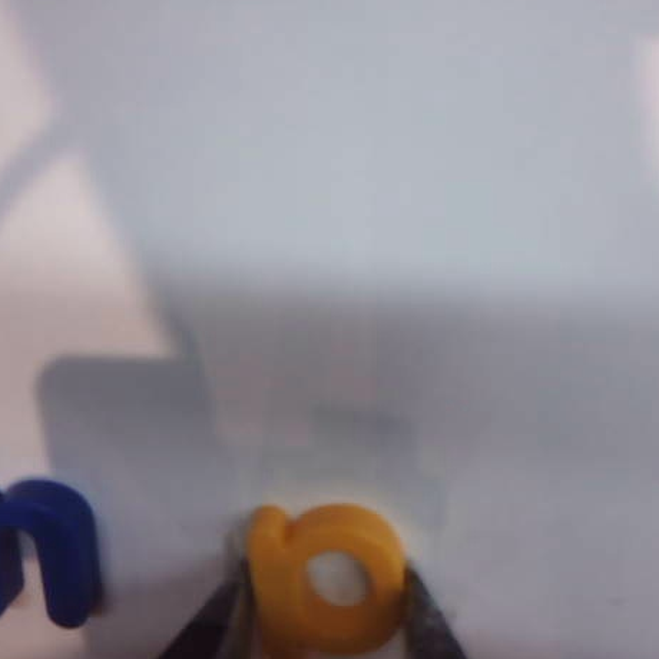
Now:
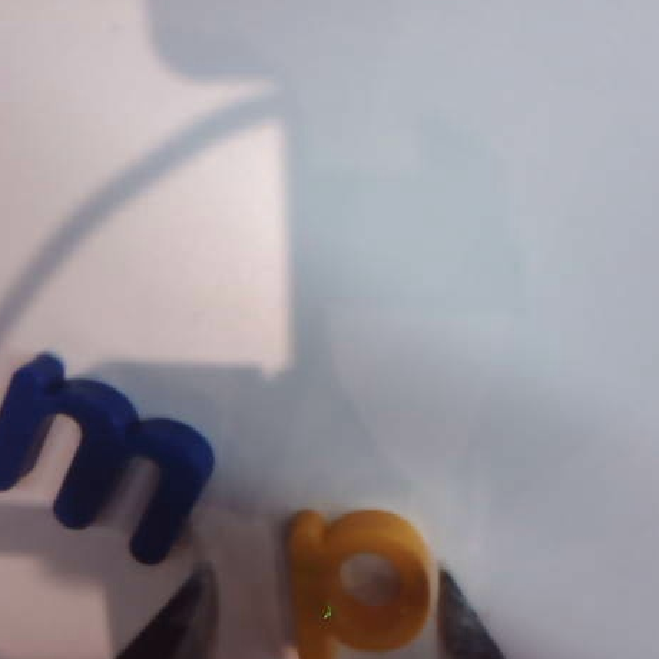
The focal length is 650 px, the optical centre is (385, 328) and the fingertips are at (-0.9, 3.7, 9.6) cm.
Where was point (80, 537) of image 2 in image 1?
[3, 623]
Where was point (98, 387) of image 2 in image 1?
out of view
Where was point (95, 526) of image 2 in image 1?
[10, 609]
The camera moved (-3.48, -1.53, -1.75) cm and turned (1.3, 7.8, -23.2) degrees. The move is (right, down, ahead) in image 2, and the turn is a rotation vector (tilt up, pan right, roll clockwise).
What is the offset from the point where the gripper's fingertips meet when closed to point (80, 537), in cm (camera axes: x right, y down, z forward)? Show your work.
In image 1: (3, 623)
Lens distortion: small
Corrected for the turn = (3, 623) rotated by (-1.3, -7.8, 23.2) degrees = (-233, 459)
Parallax in x = -233 - 80 = -313 px
Pixels from centre = -233 - 385 = -618 px
Depth = (focal length * move right - pixels from centre * move ahead) / parallax = (650 * (-3.48) - (-618) * (-1.75)) / (-313) = (-2262 - 1081.5) / (-313) = -3343.5 / (-313) = 10.7 cm
Right of the camera = (x - centre x) * depth / focal length = (80 - 385) * 10.7 / 650 = -5.0 cm
Down from the camera = (y - centre y) * depth / focal length = (537 - 328) * 10.7 / 650 = 3.4 cm
Offset = (right, down, depth) - fingertips = (-5.0, 3.4, 10.7) - (-0.9, 3.7, 9.6) = (-4.1, -0.3, 1.1) cm
Is that point where the fingertips would close? maybe
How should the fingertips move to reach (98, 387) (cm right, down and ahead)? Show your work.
In image 1: out of view, so can't triangulate
Depth ~ 10.2 cm
Right of the camera = (x - centre x) * depth / focal length = (98 - 385) * 10.2 / 650 = -4.5 cm
Down from the camera = (y - centre y) * depth / focal length = (387 - 328) * 10.2 / 650 = 0.9 cm
Offset = (right, down, depth) - fingertips = (-4.5, 0.9, 10.2) - (-0.9, 3.7, 9.6) = (-3.6, -2.8, 0.6) cm
Is that point where the fingertips would close? no
